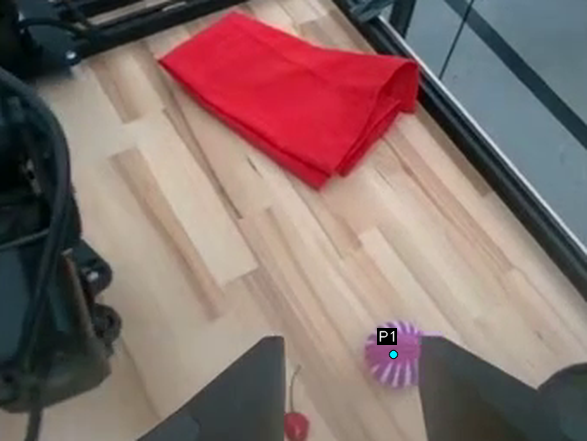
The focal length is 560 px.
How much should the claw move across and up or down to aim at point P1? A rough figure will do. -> Right: 6 centimeters and down: 17 centimeters.
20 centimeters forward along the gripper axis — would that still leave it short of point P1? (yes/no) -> Yes.
